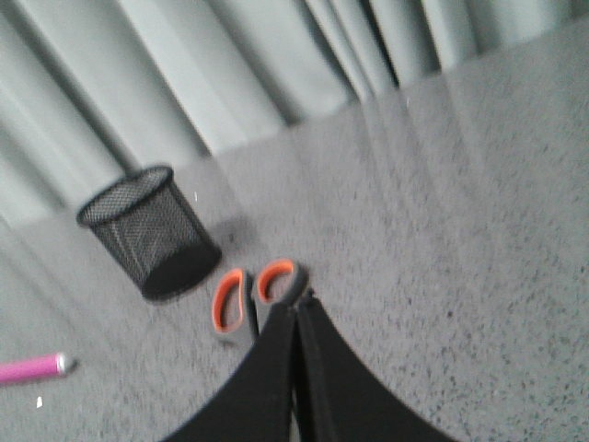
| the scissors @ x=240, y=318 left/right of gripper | left |
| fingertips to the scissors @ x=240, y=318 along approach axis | 176 millimeters |
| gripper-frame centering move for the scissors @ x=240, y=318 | left 39 millimeters, then down 113 millimeters |
